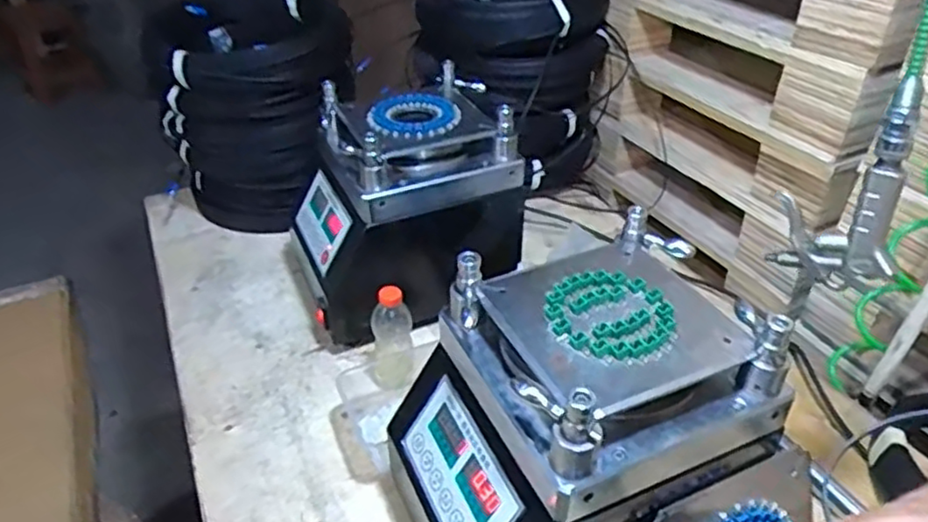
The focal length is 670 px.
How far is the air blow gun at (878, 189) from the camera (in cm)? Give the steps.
Opposite edges: (908, 74), (880, 280)
Real size ≈ 16.3 cm
Size in the image = √((908 - 880)² + (280 - 74)²) = 208 px
Depth = focal length × real size / size in the image = 670 × 16.3 / 208 = 52.5 cm
